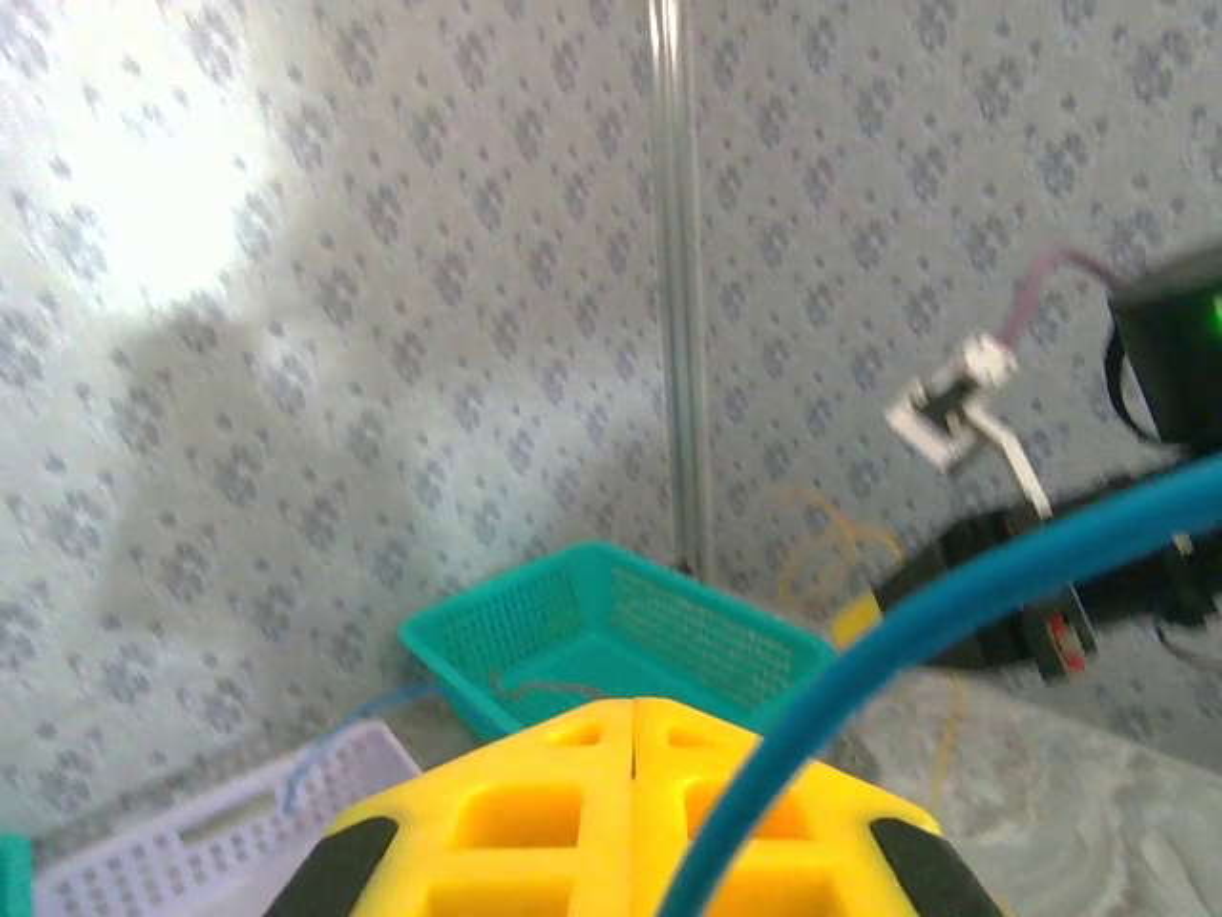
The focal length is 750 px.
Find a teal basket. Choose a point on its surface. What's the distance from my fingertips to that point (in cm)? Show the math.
Where the fingertips would meet: at (630, 741), depth ≈ 9.3 cm
Teal basket: at (592, 621), depth ≈ 87.0 cm
Ahead = object depth - fingertip depth = 87.0 - 9.3 = 77.7 cm
Right of the fingertips ≈ -3.3 cm
Down from the fingertips ≈ 15.3 cm
Total distance = √(ahead² + right² + down²) = √(77.7² + (-3.3)² + 15.3²) = 79.3 cm
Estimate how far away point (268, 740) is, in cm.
67.8
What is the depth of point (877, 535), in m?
0.860
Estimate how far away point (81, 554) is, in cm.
54.8
